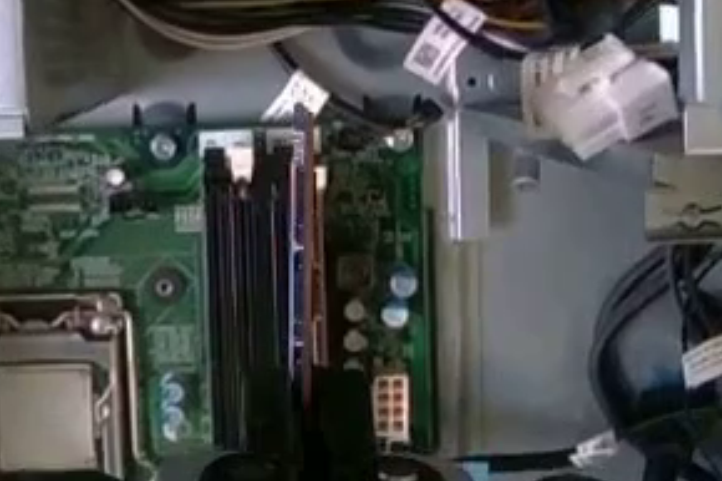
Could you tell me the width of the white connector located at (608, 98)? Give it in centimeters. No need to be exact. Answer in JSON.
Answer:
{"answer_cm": 2}
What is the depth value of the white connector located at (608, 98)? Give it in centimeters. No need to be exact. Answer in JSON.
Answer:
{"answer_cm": 18}
